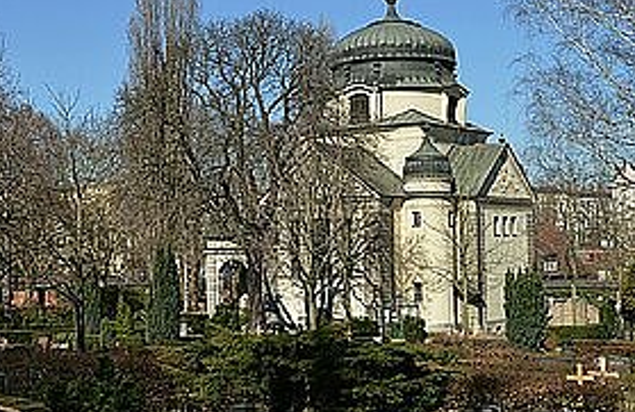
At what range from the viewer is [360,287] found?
175ft

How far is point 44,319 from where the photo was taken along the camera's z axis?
59.7 meters

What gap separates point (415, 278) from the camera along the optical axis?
5648 centimetres

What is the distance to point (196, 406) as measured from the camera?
2216 centimetres

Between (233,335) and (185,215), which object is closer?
(233,335)

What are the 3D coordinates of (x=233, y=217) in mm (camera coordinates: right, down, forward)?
(-2742, 370, 40974)

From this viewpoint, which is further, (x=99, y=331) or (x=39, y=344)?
(x=99, y=331)

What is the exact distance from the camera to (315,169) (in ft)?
140

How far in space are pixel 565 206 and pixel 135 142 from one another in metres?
32.0

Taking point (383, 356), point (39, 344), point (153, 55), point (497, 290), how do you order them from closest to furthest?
point (383, 356) → point (39, 344) → point (153, 55) → point (497, 290)

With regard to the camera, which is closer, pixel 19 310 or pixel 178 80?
pixel 178 80

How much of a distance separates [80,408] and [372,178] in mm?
33234

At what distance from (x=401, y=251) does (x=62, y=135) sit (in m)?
16.0

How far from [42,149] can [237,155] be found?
49.9 ft

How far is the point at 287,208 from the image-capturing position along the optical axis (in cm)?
4190

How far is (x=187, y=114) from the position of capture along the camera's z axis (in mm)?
41621

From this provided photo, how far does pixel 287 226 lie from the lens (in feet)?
140

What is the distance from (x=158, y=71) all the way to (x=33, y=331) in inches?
614

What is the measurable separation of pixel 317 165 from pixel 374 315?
13692mm

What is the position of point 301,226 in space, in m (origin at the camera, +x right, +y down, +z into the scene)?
(-0.55, 0.70, 42.94)

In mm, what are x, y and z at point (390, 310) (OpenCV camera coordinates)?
(3101, 4464, 53820)

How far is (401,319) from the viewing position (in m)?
50.3

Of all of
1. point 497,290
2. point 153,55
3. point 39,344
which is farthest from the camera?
point 497,290
